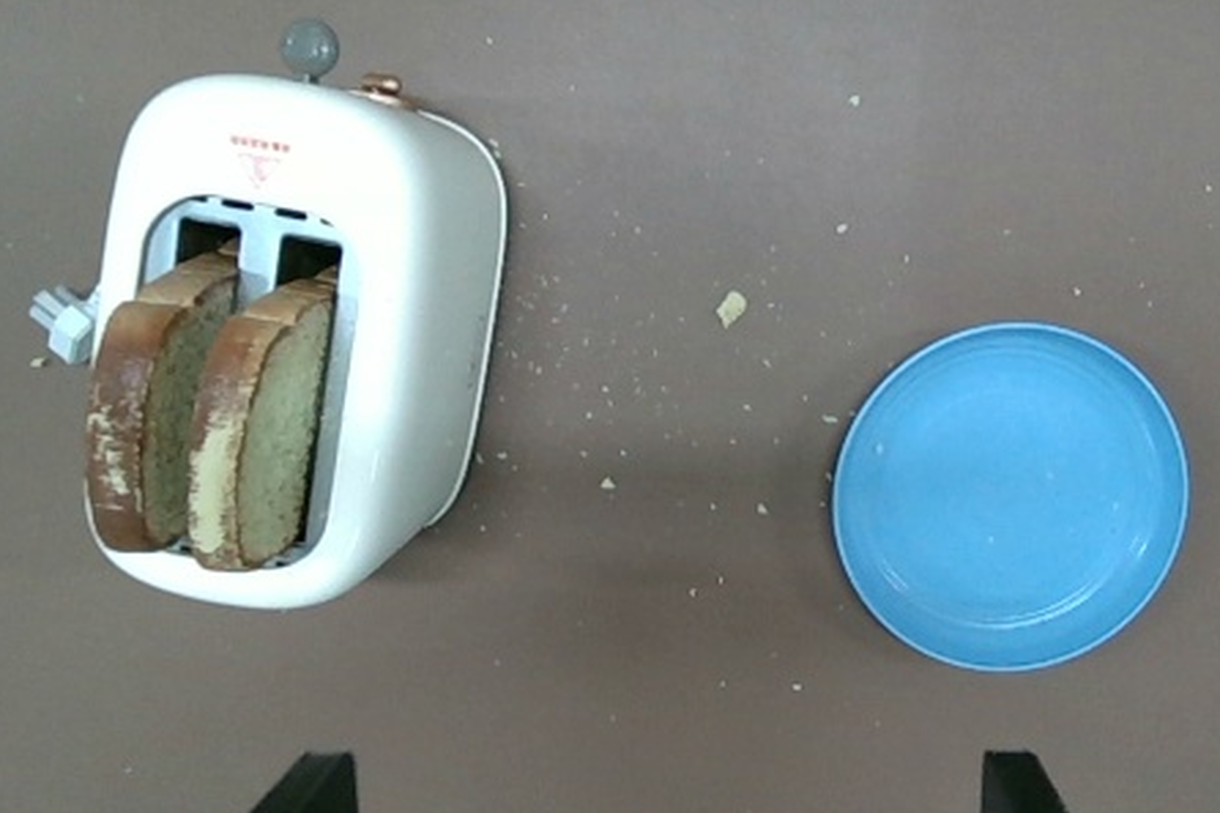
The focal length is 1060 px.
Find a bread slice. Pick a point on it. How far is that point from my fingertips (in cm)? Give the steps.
Where the fingertips would meet: pixel (673, 774), depth ~ 16.4 cm
Bread slice: pixel (162, 332), depth ~ 38.0 cm
Ahead = object depth - fingertip depth = 38.0 - 16.4 = 21.6 cm
Right of the fingertips ~ -19.8 cm
Down from the fingertips ~ -7.7 cm
Straight-line distance = sqrt(ahead**2 + right**2 + down**2) = sqrt(21.6**2 + (-19.8)**2 + (-7.7)**2) = 30.3 cm
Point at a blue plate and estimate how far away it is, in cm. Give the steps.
Position in the image: (1013, 469)
Edge pixels: (835, 496), (1185, 496)
Size in the image = 1185 - 835 = 350 px
Physical size ~ 19.7 cm
Distance = focal length * physical size / size in the image = 1060 * 19.7 / 350 = 59.7 cm
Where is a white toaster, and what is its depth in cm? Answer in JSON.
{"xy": [313, 176], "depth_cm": 42.1}
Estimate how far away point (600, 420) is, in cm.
60.1
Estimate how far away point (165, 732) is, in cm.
62.2
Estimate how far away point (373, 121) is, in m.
0.431
